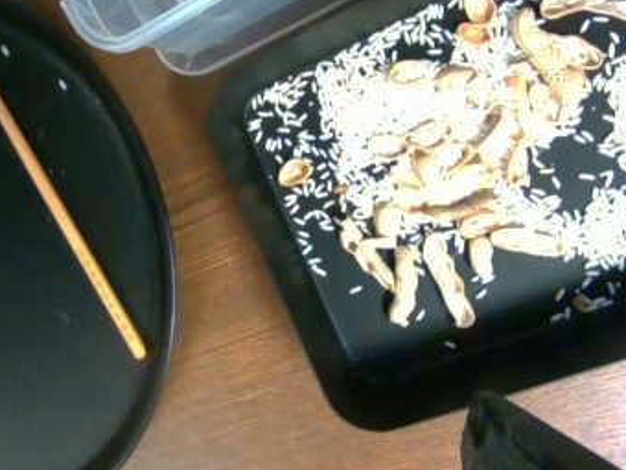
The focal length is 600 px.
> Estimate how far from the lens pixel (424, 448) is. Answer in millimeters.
335 mm
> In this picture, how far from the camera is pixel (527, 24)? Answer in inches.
11.4 in
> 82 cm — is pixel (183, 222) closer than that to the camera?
Yep
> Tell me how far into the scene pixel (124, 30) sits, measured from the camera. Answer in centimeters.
23.6 cm
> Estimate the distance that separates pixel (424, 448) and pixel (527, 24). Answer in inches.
8.7 in
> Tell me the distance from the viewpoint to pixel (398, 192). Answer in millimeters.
310 mm
